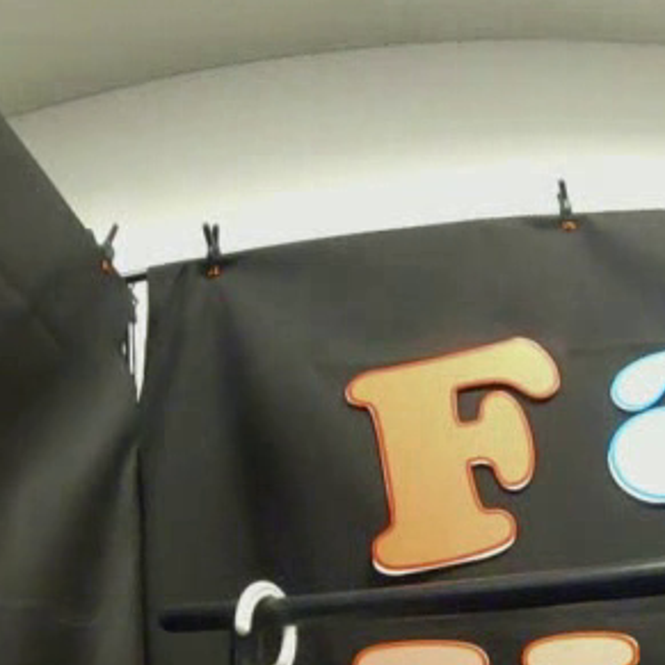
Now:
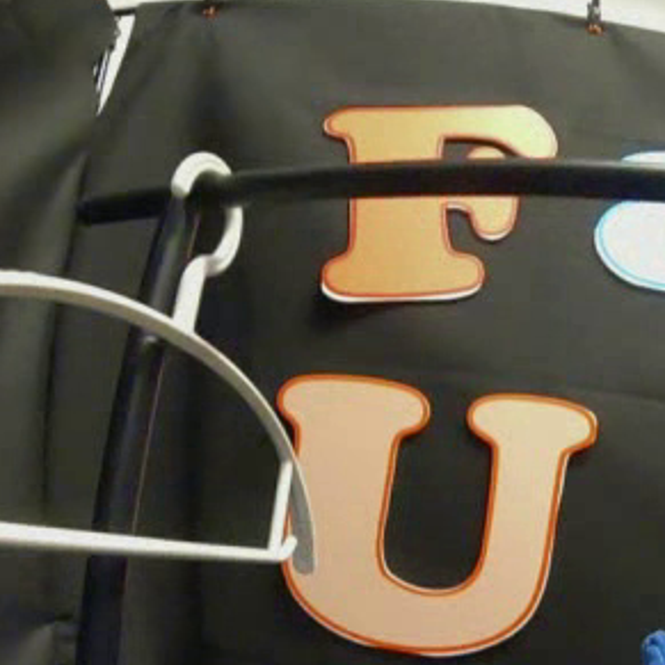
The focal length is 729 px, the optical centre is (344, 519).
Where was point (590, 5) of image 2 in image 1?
[559, 198]
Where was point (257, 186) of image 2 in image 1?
[305, 610]
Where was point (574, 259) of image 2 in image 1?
[593, 489]
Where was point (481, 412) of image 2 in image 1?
[533, 655]
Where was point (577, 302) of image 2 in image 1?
[602, 531]
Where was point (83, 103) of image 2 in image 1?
[123, 391]
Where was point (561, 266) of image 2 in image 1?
[582, 499]
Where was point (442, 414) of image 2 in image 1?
[499, 663]
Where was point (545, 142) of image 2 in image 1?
[546, 375]
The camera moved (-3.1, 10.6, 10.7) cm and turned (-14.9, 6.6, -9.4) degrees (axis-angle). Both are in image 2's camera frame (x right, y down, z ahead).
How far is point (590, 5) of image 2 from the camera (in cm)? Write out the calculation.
Match in image 1: (559, 198)
Lens distortion: too large to triangulate
Depth by eye ≈ 77.9 cm
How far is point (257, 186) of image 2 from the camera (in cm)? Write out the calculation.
Match in image 1: (305, 610)
Lens distortion: too large to triangulate
Depth by eye ≈ 28.4 cm
